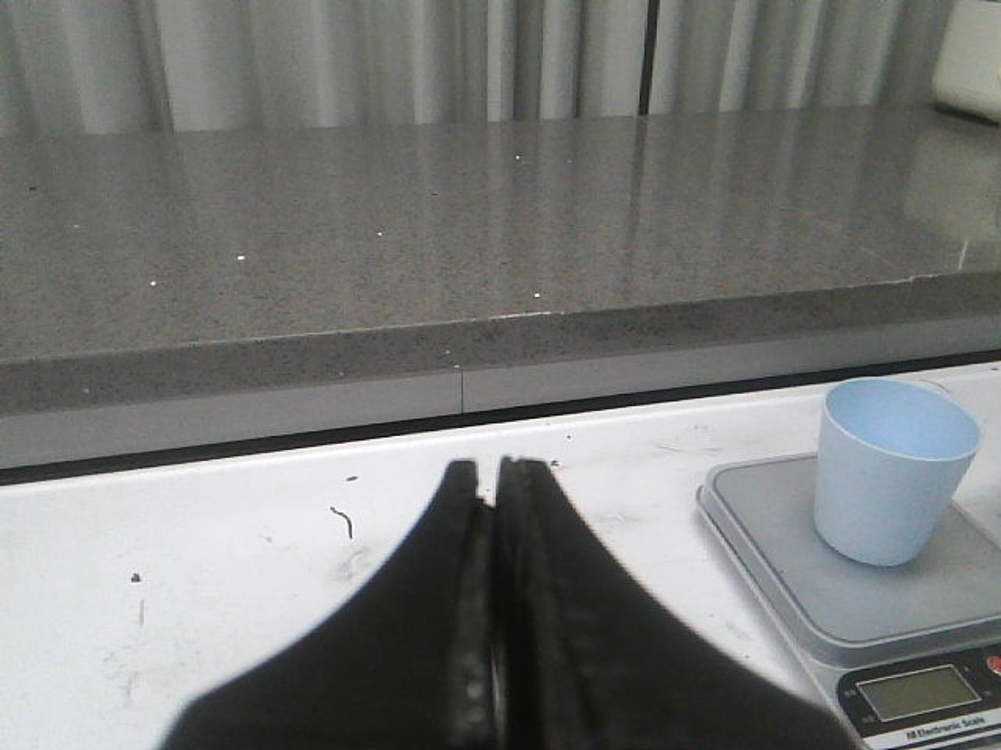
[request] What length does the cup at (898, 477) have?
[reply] 10.1 cm
